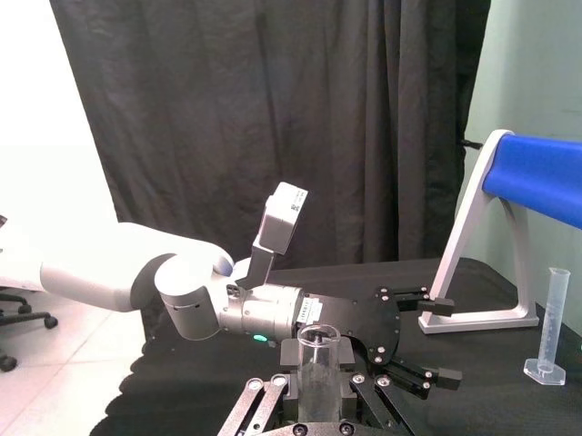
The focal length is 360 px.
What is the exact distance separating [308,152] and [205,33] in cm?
47.9

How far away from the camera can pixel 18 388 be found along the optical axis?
1457 millimetres

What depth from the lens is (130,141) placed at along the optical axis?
123.6 centimetres

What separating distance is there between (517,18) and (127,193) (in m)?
1.32

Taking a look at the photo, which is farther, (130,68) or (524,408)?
(130,68)

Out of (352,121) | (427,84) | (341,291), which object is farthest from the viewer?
(352,121)

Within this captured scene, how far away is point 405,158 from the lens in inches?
32.47

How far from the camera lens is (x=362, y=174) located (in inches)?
41.65

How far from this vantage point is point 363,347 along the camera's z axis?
1.053ft

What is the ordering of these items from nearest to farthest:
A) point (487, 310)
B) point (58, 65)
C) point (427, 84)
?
point (487, 310) → point (427, 84) → point (58, 65)

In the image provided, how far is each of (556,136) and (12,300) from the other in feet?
8.56

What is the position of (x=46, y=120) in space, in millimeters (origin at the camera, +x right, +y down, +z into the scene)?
(-981, -410, 1404)

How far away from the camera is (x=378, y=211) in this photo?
97.9 centimetres

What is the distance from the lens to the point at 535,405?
0.38 m

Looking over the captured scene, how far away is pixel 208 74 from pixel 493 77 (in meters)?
0.88

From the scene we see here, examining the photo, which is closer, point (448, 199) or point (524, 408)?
point (524, 408)

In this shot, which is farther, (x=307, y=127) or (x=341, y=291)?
(x=307, y=127)

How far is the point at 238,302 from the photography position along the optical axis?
35.1 cm

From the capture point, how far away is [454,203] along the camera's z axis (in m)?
0.85

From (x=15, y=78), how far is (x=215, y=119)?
873 millimetres

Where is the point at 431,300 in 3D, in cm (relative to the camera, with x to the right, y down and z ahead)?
(13.8, 7.7, 35.9)

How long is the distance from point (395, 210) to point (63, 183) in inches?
53.25

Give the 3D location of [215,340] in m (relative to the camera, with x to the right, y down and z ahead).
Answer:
(-0.118, 0.173, 0.530)
